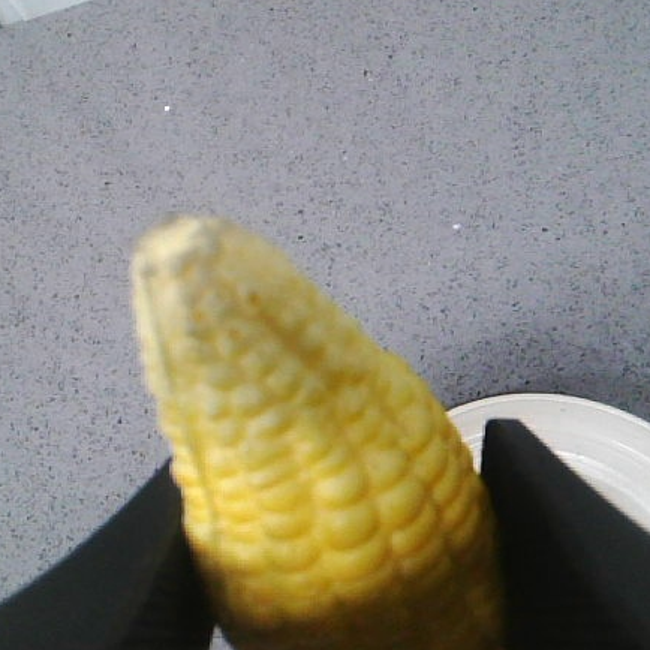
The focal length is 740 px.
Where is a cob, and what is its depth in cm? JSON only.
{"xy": [340, 524], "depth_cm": 8.6}
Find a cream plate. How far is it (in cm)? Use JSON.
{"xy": [635, 465], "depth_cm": 34.6}
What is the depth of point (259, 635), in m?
0.067
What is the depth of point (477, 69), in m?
0.467
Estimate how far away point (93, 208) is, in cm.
48.3
